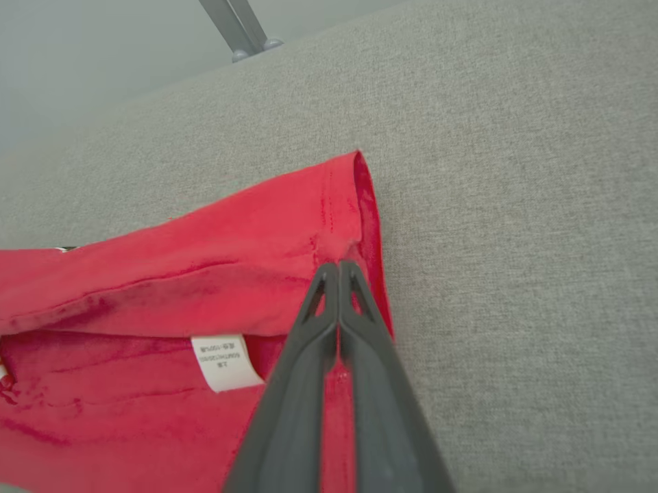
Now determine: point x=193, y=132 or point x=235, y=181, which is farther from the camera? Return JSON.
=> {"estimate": "point x=193, y=132"}
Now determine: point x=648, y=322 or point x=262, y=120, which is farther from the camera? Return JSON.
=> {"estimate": "point x=262, y=120"}
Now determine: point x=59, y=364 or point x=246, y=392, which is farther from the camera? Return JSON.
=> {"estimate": "point x=59, y=364"}
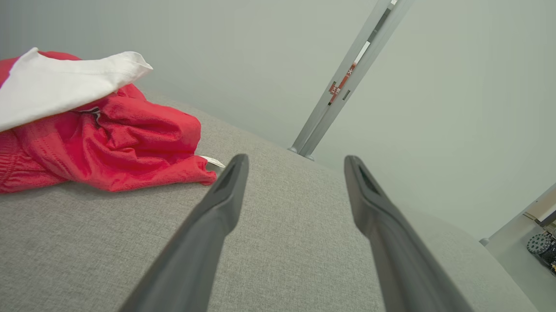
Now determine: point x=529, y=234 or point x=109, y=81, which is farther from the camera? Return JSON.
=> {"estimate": "point x=529, y=234"}
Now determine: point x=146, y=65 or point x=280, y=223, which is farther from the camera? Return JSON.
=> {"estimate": "point x=280, y=223"}
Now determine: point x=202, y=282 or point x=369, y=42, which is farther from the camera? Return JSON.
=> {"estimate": "point x=369, y=42"}
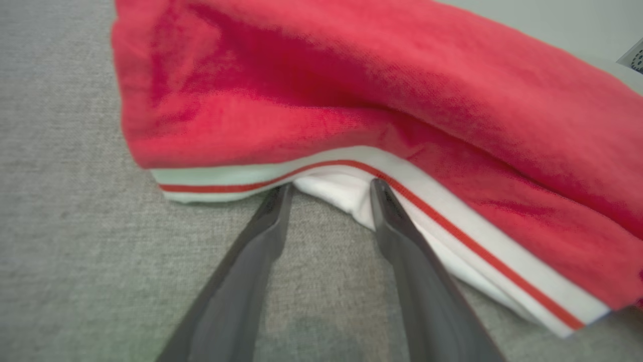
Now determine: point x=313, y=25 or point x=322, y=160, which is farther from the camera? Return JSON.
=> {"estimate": "point x=322, y=160"}
